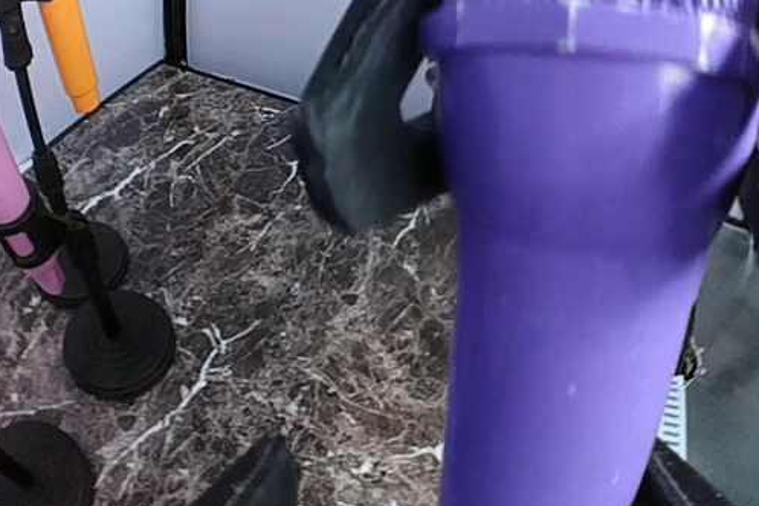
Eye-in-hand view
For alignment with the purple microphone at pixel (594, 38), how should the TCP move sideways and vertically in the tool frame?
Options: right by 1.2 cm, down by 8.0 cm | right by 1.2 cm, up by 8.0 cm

right by 1.2 cm, up by 8.0 cm

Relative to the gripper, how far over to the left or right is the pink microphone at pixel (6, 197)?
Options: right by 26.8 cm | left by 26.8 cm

left by 26.8 cm

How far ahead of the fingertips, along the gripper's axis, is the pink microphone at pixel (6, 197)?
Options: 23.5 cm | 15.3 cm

15.3 cm

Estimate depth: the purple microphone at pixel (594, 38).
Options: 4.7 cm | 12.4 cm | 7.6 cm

4.7 cm

